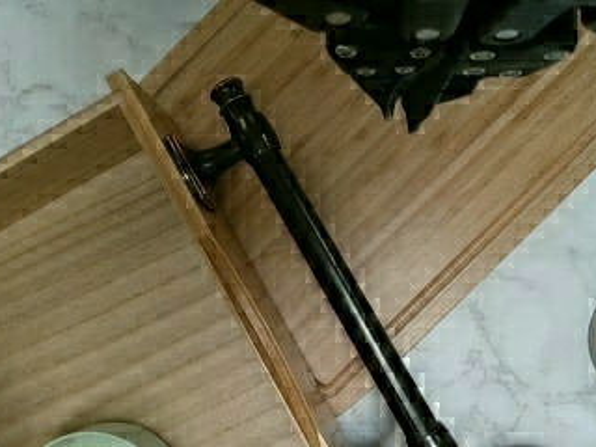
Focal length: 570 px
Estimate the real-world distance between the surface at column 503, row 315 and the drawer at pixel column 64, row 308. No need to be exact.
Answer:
33 centimetres
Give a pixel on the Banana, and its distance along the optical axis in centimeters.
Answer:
I can't tell, because I don't see any Banana.
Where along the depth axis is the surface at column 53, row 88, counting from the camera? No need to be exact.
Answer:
48 centimetres
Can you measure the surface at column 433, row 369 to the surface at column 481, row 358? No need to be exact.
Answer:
4 centimetres
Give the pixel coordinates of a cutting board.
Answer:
column 447, row 176
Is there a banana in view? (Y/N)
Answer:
N
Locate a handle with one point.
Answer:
column 308, row 243
